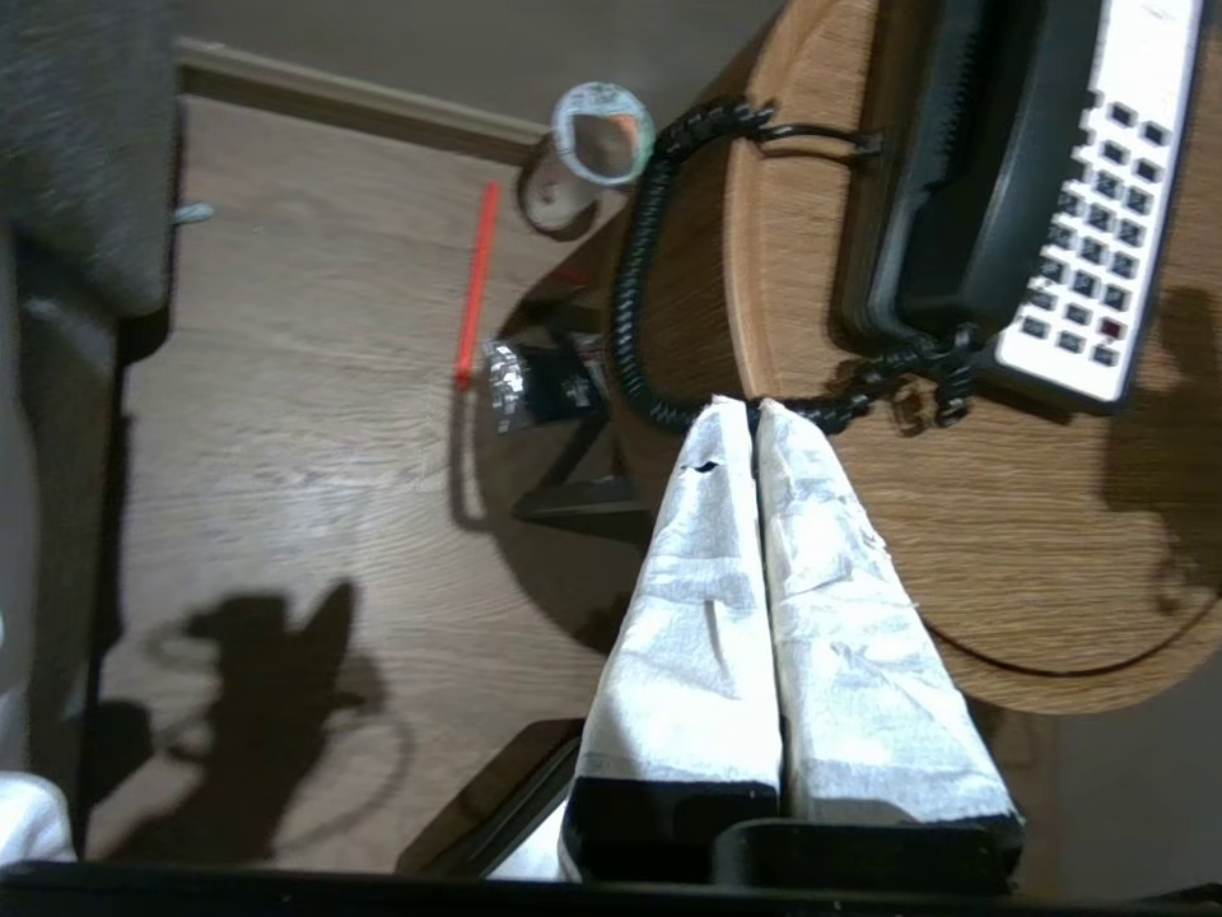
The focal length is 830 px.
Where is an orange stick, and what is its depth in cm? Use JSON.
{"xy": [493, 186], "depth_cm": 90.8}
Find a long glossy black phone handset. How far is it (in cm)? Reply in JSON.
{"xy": [718, 119], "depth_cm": 32.7}
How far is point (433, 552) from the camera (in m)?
0.860
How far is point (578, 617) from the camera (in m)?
0.920
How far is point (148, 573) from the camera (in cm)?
75.4
